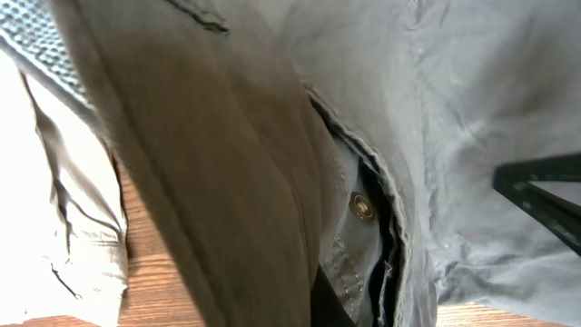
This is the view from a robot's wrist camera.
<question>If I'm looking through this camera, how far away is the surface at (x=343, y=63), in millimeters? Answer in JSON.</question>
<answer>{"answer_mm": 228}</answer>
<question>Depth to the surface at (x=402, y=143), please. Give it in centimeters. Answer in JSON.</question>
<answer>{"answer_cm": 22.9}</answer>
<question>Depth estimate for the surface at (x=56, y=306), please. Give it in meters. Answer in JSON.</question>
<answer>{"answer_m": 0.281}</answer>
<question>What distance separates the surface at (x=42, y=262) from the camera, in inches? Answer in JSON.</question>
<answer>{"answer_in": 9.9}</answer>
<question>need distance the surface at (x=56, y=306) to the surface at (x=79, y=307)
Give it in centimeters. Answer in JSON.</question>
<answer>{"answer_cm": 2.4}</answer>
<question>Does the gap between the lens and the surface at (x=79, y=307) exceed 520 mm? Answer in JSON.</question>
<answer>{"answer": false}</answer>
